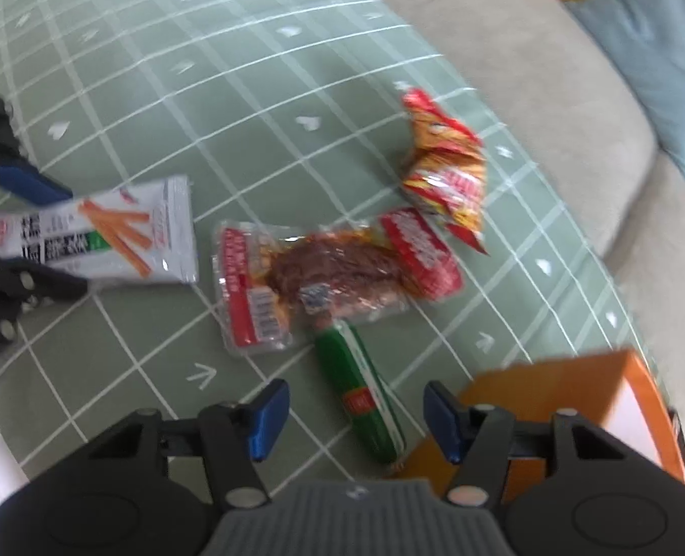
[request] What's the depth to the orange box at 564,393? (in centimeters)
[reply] 14 centimeters
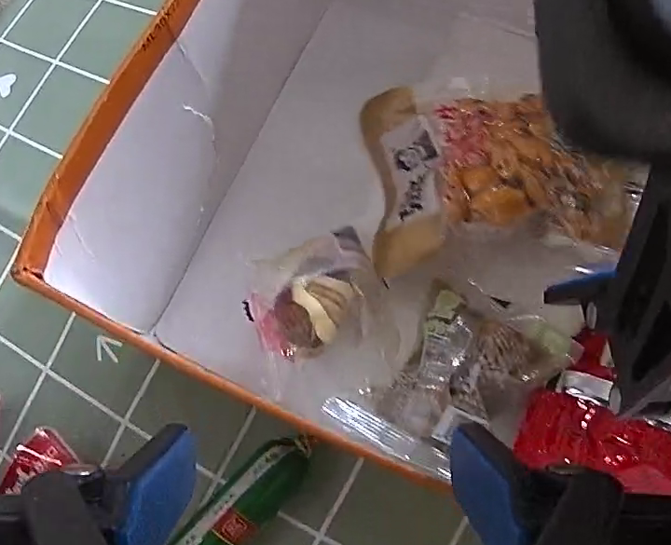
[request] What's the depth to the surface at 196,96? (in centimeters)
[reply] 25 centimeters
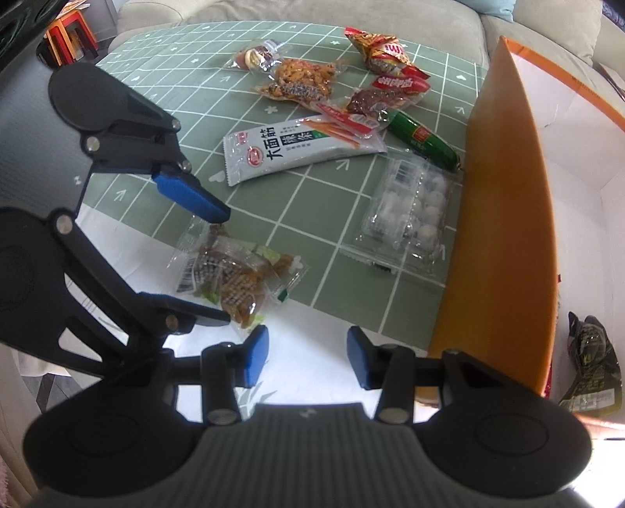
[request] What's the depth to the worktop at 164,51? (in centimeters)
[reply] 38 centimeters
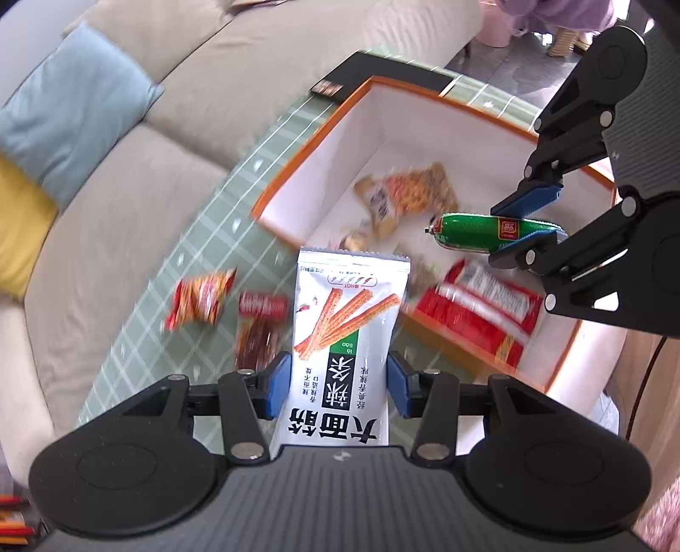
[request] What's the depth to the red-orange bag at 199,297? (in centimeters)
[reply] 36 centimeters
